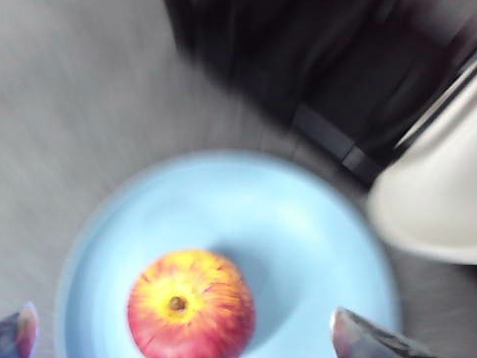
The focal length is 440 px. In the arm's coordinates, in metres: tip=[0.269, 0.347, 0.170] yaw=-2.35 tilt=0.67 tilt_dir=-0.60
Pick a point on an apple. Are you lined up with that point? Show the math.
Apple: pixel (192, 313)
Where the gripper would land if it went straight down: (208, 337)
Error right in the image ≈ -0.008 m
Error up in the image ≈ 0.012 m
Image right, in the arm's axes = (cos(yaw), sin(yaw)) = (cos(-2.35), sin(-2.35)) = (-0.703, -0.711)
Image up, in the arm's axes = (-sin(yaw), cos(yaw)) = (0.711, -0.703)
Move = error right × image right + error up × image up = -0.008 × (-0.703, -0.711) + 0.012 × (0.711, -0.703) = (0.014, -0.003) m
Goal = tip + move = (0.269, 0.347) + (0.014, -0.003) = (0.283, 0.344) m
Length of the move = √(0.014² + (-0.003)²) = 0.014 m
Lined up (within 0.02 m)? 0.014 < 0.02, so yes
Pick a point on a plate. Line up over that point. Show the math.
Plate: pixel (298, 255)
Where the gripper would land if it went straight down: (208, 337)
Error right in the image ≈ 0.053 m
Error up in the image ≈ 0.055 m
Image right, in the arm's axes = (cos(yaw), sin(yaw)) = (cos(-2.35), sin(-2.35)) = (-0.703, -0.711)
Image up, in the arm's axes = (-sin(yaw), cos(yaw)) = (0.711, -0.703)
Move = error right × image right + error up × image up = 0.053 × (-0.703, -0.711) + 0.055 × (0.711, -0.703) = (0.002, -0.076) m
Goal = tip + move = (0.269, 0.347) + (0.002, -0.076) = (0.271, 0.271) m
Length of the move = √(0.002² + (-0.076)²) = 0.076 m
Lined up to begin with (within 0.02 m)? 0.076 ≥ 0.02, so no
